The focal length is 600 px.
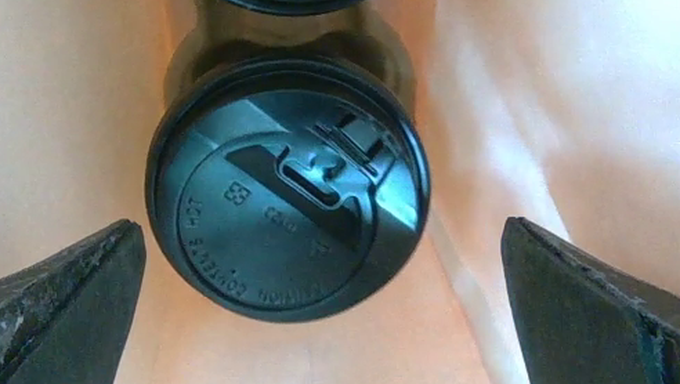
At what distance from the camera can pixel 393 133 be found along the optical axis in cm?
16.8

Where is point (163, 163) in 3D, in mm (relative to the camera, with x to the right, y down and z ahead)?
(-50, -8, 170)

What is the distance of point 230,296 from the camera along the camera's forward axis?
0.180 metres

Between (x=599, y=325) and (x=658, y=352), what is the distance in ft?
0.057

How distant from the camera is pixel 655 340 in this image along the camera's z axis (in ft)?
0.268

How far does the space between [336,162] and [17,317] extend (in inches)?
3.79

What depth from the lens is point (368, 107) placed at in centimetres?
16.5

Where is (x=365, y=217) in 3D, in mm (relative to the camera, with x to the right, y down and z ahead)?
(7, 7, 175)

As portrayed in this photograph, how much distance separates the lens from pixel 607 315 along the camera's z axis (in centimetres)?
9.5

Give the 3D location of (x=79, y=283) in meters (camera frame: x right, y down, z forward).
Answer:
(-0.047, 0.017, 0.110)

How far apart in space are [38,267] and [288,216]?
78 mm

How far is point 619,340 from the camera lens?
0.298 ft

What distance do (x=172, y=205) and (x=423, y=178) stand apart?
7.3cm

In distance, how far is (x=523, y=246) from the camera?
135mm

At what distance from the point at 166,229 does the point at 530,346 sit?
4.07 inches

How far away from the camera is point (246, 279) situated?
0.180m

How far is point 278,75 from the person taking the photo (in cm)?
16.1
